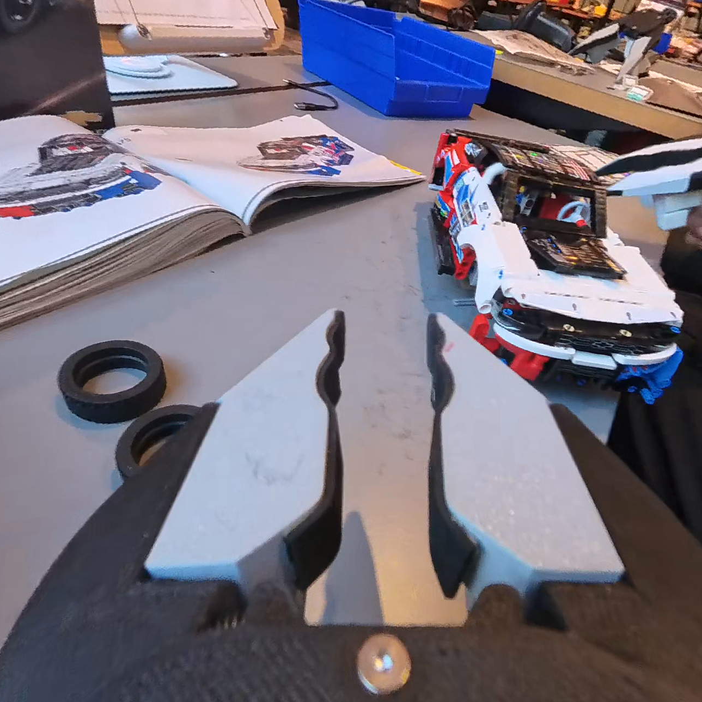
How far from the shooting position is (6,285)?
240 millimetres

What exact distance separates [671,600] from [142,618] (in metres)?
0.071

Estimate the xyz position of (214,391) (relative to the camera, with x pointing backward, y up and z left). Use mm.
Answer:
(-231, -21, 68)

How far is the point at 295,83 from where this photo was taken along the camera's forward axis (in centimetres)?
71.8

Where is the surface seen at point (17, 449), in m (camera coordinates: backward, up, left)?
(-0.195, -0.041, 0.137)

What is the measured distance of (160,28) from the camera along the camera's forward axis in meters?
0.485

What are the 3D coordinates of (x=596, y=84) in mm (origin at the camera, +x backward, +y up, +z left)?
(-762, 483, -448)

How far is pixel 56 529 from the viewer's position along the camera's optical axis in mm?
173

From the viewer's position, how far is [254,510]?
0.239ft

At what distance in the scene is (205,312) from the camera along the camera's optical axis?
0.277 m

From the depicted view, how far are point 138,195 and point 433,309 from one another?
0.214 metres

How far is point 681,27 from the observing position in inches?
104.50

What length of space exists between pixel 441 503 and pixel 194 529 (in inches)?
1.55

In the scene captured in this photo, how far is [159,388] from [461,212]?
0.762 feet

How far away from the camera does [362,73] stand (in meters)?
0.684

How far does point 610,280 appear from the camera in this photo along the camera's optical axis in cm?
24.5
